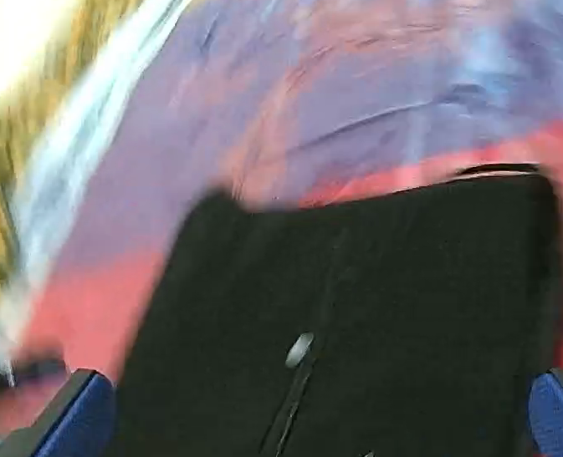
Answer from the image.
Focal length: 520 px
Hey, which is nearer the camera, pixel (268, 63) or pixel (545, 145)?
pixel (545, 145)
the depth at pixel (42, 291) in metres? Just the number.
0.697
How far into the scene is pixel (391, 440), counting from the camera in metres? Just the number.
0.194
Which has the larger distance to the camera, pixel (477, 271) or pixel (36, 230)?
pixel (36, 230)
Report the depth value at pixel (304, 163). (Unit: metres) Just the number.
0.429
